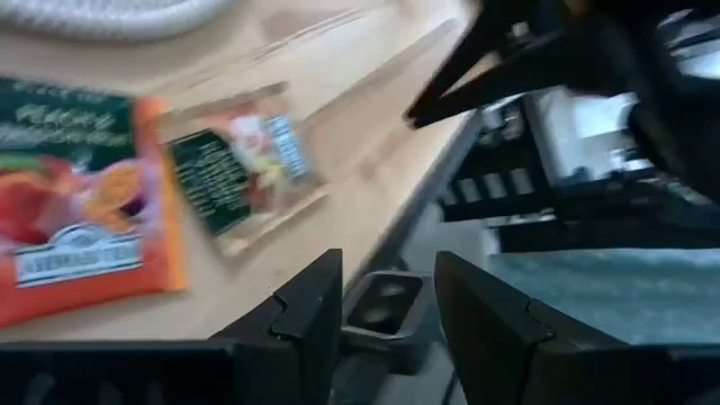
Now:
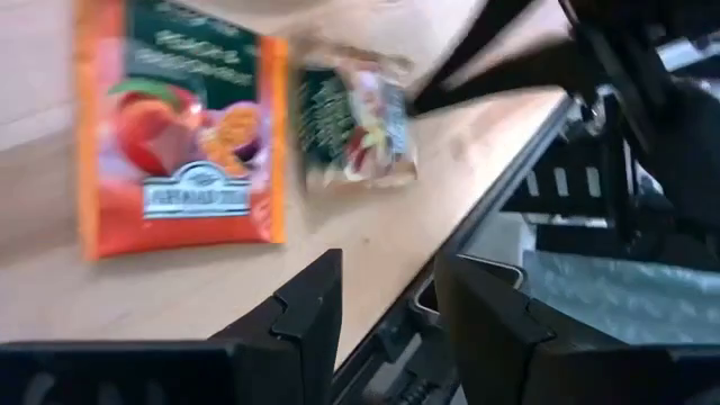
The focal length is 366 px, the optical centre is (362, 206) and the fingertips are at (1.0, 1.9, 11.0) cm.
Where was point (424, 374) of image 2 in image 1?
[356, 395]
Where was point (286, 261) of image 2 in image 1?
[193, 306]
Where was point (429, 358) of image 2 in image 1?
[362, 380]
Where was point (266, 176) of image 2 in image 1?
[156, 226]
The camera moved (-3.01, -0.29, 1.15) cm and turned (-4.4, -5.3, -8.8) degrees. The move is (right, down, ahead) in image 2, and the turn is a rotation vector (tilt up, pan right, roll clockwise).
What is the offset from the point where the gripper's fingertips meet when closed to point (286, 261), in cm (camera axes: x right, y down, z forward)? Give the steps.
In image 1: (193, 306)
Lens distortion: small
With the camera's turn undone = (193, 306) rotated by (4.4, 5.3, 8.8) degrees = (224, 250)
Shift in x = 224 - 286 = -62 px
Pixels from centre = 224 - 362 = -138 px
Depth = (focal length * move right - pixels from centre * move ahead) / shift = (366 * (-3.01) - (-138) * 1.15) / (-62) = (-1101.66 - (-158.7)) / (-62) = -942.96 / (-62) = 15.2 cm
Right of the camera = (x - centre x) * depth / focal length = (286 - 362) * 15.2 / 366 = -3.2 cm
Down from the camera = (y - centre y) * depth / focal length = (261 - 206) * 15.2 / 366 = 2.3 cm
From the fingertips = (right, down, depth) - fingertips = (-3.2, 2.3, 15.2) - (1.0, 1.9, 11.0) = (-4.2, 0.4, 4.2) cm
Would closing now pinch that exact spot? no
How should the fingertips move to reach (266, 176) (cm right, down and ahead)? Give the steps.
In image 1: (156, 226)
Lens distortion: small
With the camera's turn undone = (156, 226) rotated by (4.4, 5.3, 8.8) degrees = (200, 170)
Shift in x = 200 - 266 = -66 px
Pixels from centre = 200 - 362 = -162 px
Depth = (focal length * move right - pixels from centre * move ahead) / shift = (366 * (-3.01) - (-162) * 1.15) / (-66) = (-1101.66 - (-186.3)) / (-66) = -915.36 / (-66) = 13.9 cm
Right of the camera = (x - centre x) * depth / focal length = (266 - 362) * 13.9 / 366 = -3.6 cm
Down from the camera = (y - centre y) * depth / focal length = (176 - 206) * 13.9 / 366 = -1.1 cm
From the fingertips = (right, down, depth) - fingertips = (-3.6, -1.1, 13.9) - (1.0, 1.9, 11.0) = (-4.6, -3.0, 2.9) cm
Would closing now pinch that exact spot? no
